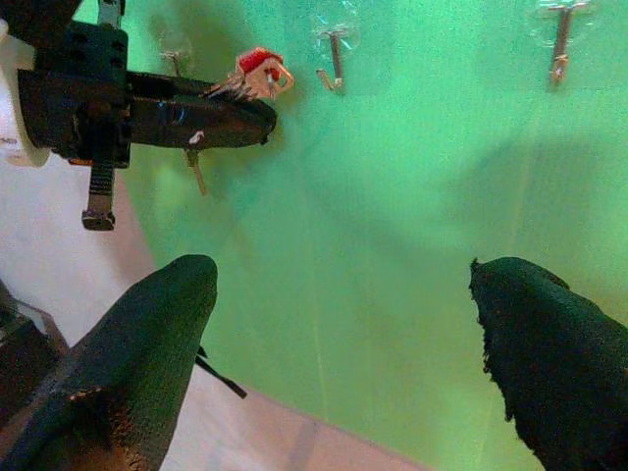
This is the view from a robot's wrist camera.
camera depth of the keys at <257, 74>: 17 cm.
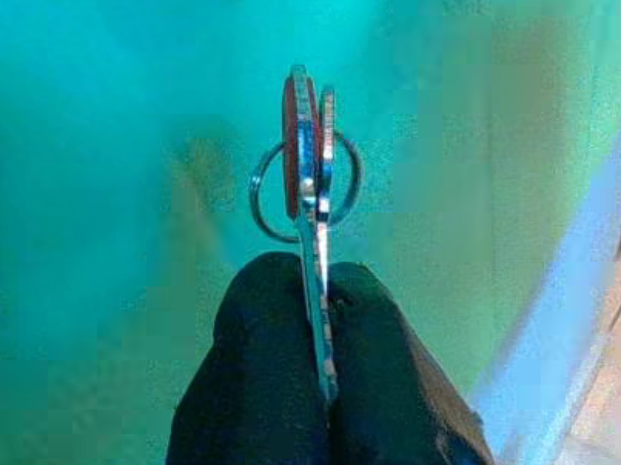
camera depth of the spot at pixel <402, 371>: 7 cm.
